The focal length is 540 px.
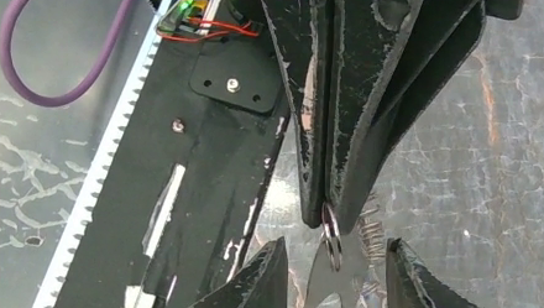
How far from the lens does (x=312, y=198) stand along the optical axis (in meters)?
0.16

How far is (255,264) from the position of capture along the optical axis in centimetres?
12.2

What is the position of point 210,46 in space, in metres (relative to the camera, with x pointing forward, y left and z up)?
(0.443, 0.047, 0.085)

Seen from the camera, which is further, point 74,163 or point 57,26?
point 57,26

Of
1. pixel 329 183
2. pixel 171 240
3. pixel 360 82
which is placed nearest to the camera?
pixel 360 82

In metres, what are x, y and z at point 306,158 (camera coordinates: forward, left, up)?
(0.150, -0.010, -0.001)

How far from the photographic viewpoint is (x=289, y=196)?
0.42m

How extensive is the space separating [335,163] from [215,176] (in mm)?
280

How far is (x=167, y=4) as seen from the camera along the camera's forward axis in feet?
1.52

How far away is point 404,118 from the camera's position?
166 millimetres

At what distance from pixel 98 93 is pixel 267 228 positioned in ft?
0.56

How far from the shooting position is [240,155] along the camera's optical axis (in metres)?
0.42

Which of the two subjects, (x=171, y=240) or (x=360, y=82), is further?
(x=171, y=240)

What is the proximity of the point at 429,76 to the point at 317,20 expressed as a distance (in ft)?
0.18

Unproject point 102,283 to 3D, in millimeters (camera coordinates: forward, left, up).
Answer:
(397, 121, -94)

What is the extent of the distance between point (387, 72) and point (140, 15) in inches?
14.76

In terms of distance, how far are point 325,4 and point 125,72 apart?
35.0cm

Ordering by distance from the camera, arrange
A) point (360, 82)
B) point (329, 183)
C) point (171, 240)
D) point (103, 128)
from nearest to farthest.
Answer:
point (360, 82), point (329, 183), point (171, 240), point (103, 128)

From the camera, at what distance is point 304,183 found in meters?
0.16

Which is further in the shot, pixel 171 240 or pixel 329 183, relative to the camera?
pixel 171 240

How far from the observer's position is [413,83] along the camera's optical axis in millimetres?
164

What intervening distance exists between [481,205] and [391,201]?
0.07 metres

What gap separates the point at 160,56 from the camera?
44.6 cm
